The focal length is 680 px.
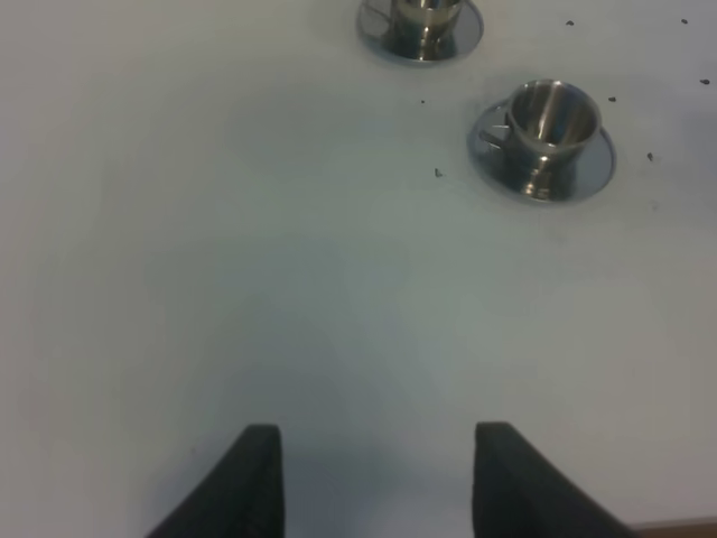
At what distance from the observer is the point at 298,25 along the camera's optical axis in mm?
511

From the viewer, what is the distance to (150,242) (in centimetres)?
40.3

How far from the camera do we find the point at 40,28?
19.41 inches

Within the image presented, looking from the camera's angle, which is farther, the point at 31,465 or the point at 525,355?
the point at 525,355

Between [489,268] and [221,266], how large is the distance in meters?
0.158

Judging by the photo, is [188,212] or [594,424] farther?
[188,212]

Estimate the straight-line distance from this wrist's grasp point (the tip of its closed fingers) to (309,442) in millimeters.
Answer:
231

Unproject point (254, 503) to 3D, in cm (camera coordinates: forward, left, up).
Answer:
(9.5, 1.5, -3.2)

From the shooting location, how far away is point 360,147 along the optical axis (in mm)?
451

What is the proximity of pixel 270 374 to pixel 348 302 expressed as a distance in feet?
0.202

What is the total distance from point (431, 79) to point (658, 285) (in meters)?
0.210

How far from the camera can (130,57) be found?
48.2 centimetres

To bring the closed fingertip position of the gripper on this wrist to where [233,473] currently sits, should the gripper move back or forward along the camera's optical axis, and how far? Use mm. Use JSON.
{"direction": "back", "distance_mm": 25}

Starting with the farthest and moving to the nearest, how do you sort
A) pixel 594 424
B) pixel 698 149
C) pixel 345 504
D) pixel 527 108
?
pixel 698 149 > pixel 527 108 > pixel 594 424 > pixel 345 504

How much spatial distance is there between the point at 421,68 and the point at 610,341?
237mm

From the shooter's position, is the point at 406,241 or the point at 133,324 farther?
the point at 406,241

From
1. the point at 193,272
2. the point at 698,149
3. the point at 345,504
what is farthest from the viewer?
the point at 698,149

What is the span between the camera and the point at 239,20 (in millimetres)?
509

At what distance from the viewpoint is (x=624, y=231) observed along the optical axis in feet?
1.401

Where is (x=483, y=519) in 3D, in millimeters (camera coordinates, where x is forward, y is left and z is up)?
(115, -20, -41)

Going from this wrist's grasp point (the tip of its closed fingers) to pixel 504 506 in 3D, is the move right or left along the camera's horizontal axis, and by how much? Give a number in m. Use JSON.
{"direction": "right", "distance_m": 0.017}

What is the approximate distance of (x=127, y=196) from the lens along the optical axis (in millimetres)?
419

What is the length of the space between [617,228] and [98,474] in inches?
12.91

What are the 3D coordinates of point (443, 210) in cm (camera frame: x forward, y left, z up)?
(42.8, -5.0, 4.0)

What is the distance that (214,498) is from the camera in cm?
9.2

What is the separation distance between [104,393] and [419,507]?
0.170 m

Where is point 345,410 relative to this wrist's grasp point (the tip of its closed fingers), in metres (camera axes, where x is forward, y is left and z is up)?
(0.231, 0.013, -0.042)
